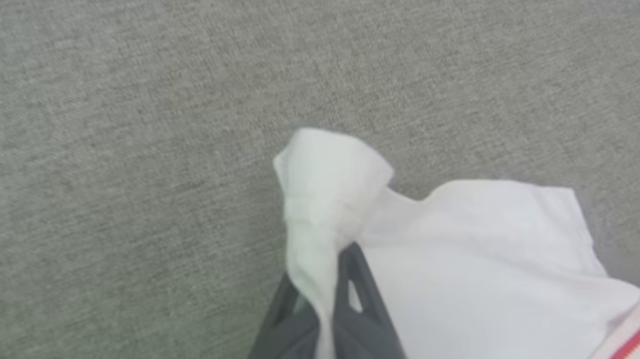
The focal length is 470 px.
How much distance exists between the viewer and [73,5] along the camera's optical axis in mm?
152

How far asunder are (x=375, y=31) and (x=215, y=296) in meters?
0.103

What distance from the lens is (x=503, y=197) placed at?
14.3 centimetres

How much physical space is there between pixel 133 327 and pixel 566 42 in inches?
7.09

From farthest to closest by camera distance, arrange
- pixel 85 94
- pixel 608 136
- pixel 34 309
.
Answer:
pixel 608 136
pixel 85 94
pixel 34 309

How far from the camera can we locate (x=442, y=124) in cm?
15.4

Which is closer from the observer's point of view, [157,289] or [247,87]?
[157,289]

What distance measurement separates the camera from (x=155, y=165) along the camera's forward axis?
13.5 cm

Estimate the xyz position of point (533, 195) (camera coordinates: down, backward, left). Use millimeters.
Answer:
(5, -146, -69)

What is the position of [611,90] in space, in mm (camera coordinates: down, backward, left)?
(-35, -174, -112)

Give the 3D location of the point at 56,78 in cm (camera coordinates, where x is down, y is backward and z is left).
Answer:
(-2.9, -14.1, 7.7)

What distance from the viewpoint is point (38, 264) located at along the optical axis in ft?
0.397

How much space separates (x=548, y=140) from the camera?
16.0 cm

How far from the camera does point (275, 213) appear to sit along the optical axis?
135 mm

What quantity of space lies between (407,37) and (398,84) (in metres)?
0.020

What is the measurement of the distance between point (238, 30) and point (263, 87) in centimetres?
2.2

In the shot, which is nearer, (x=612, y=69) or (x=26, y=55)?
(x=26, y=55)

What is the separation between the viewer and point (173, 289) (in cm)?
12.4

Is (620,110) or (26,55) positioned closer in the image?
(26,55)

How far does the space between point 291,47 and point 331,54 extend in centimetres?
1.3

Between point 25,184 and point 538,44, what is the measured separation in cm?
17.6

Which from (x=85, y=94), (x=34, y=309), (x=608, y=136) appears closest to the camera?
(x=34, y=309)

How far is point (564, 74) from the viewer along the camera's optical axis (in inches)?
6.79
